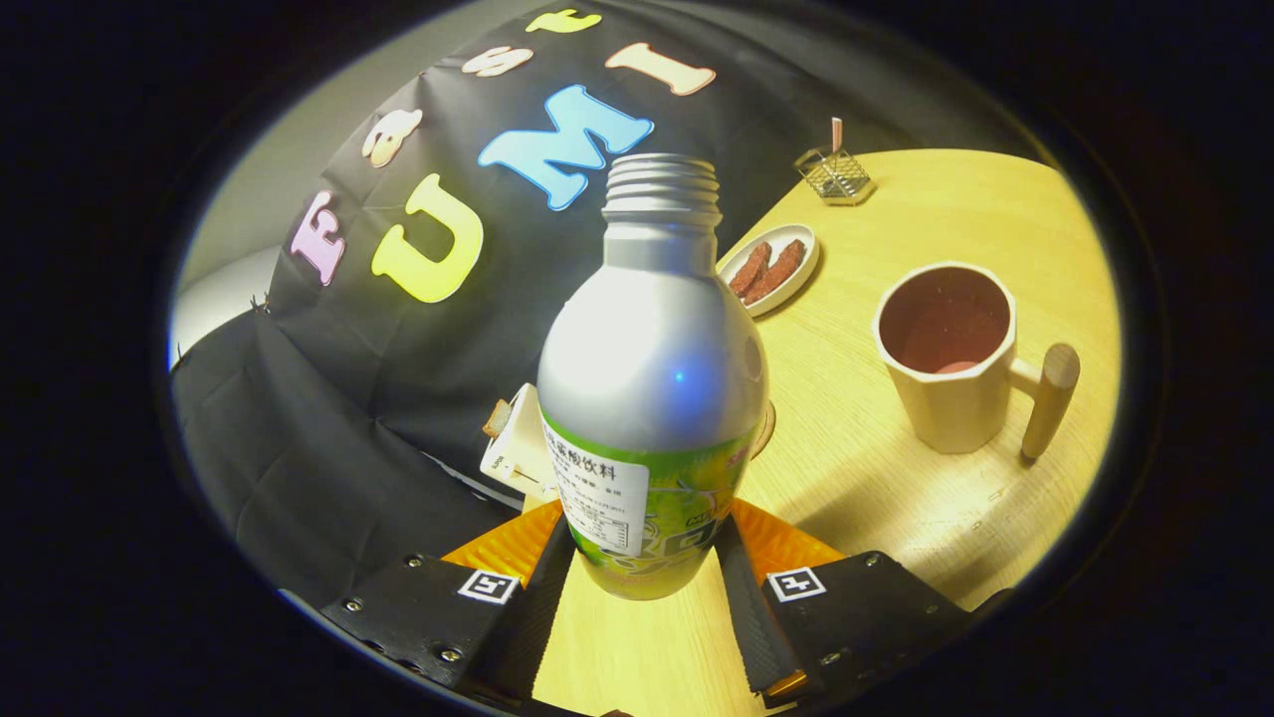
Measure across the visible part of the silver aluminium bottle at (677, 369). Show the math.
Physical span ≈ 6.0 cm
Opposite edges: (537, 398), (764, 352)
Span in pixels = √((764 - 537)² + (398 - 352)²) = 232 px
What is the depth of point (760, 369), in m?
0.081
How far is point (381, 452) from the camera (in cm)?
69.4
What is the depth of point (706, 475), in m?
0.080
